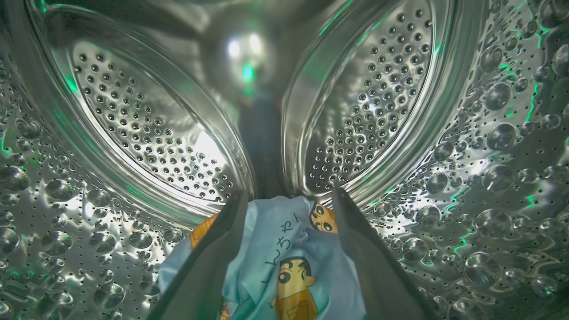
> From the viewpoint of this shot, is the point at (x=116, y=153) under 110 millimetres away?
No
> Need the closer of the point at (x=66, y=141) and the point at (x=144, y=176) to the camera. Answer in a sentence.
Between the point at (x=144, y=176) and the point at (x=66, y=141), the nearer to the camera turns out to be the point at (x=66, y=141).
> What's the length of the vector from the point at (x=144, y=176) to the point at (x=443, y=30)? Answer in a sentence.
The direct distance between the point at (x=144, y=176) and the point at (x=443, y=30) works out to 348 millimetres.
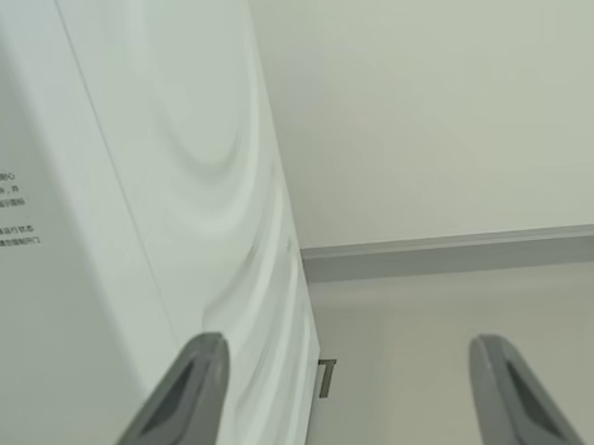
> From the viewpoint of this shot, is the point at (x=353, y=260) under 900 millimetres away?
No
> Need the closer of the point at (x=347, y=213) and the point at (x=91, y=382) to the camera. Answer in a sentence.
Between the point at (x=91, y=382) and the point at (x=347, y=213), the nearer to the camera turns out to be the point at (x=91, y=382).
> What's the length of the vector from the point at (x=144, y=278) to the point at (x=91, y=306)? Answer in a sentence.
The direct distance between the point at (x=144, y=278) and the point at (x=91, y=306) works out to 46 millimetres.
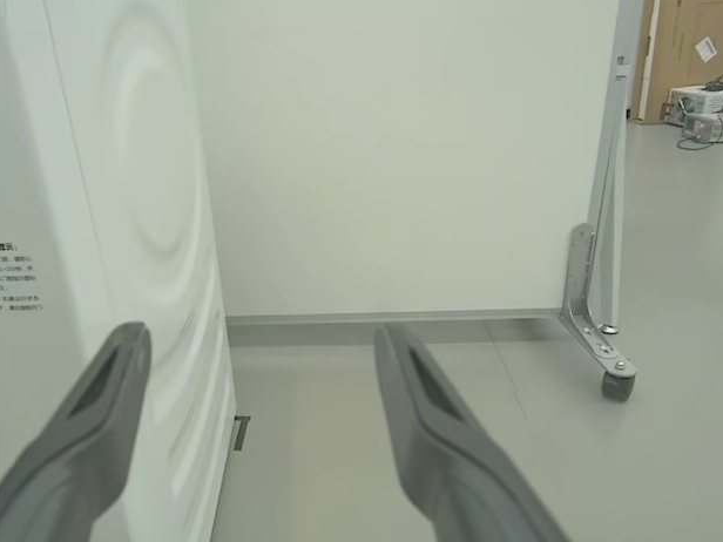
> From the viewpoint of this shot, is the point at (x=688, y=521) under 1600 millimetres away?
Yes
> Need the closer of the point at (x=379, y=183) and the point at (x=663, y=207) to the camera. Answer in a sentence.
Between the point at (x=663, y=207) and the point at (x=379, y=183), the nearer to the camera turns out to be the point at (x=379, y=183).
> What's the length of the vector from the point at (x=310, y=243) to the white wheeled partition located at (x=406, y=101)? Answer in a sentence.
The direct distance between the point at (x=310, y=243) and the white wheeled partition located at (x=406, y=101) works out to 275 millimetres.
